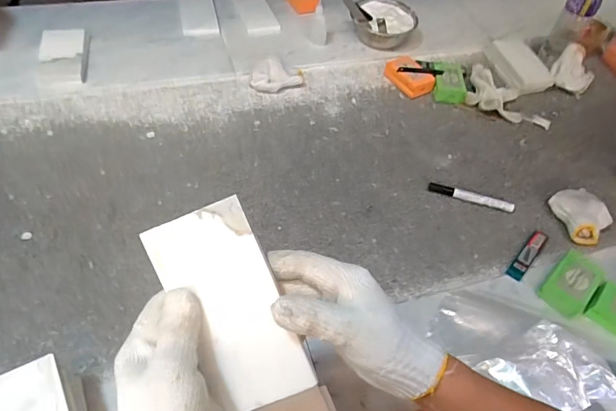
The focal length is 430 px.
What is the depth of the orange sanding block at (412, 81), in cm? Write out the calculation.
Edges: (389, 60), (428, 94)
Actual size ≈ 10.8 cm
Apparent size = sqrt((428 - 389)^2 + (94 - 60)^2) = 52 px
Depth = focal length * actual size / apparent size = 430 * 10.8 / 52 = 89.3 cm
